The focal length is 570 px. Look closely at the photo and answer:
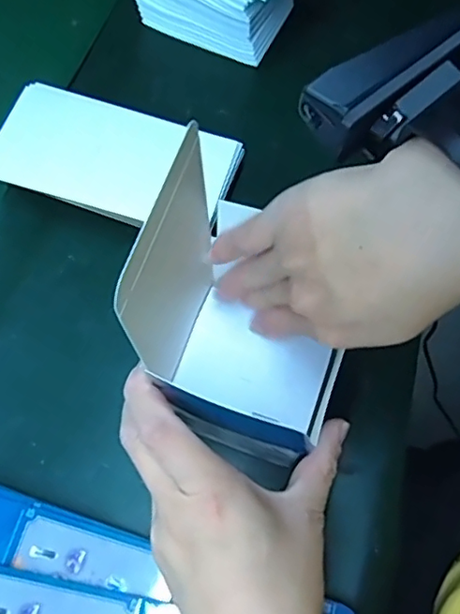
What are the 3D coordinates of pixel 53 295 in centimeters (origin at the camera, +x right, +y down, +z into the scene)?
(-11.8, -0.8, 37.8)

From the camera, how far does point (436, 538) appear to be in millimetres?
493

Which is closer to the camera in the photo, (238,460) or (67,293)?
(238,460)

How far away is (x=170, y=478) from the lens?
0.798 ft

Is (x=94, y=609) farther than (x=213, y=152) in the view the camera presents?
No

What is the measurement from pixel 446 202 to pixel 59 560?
0.26 m

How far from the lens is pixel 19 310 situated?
374 millimetres

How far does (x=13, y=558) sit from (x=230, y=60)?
1.246ft

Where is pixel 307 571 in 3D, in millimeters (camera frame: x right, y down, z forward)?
(32, 108, 238)

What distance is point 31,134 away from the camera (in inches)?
14.73

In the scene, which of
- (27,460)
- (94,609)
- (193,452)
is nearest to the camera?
(193,452)

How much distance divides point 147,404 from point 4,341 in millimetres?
163

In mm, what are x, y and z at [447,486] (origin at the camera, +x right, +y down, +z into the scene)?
(191, 156, 508)

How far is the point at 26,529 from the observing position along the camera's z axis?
0.31 metres

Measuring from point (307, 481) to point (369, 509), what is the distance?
8.4cm

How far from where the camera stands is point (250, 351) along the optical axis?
316mm

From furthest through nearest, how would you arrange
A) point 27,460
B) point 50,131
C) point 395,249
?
point 50,131
point 27,460
point 395,249

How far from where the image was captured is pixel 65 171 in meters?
0.36

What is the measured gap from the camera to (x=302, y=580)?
23.4 centimetres

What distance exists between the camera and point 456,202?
184mm

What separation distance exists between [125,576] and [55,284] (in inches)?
7.32

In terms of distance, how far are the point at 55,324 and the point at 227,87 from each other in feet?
0.75
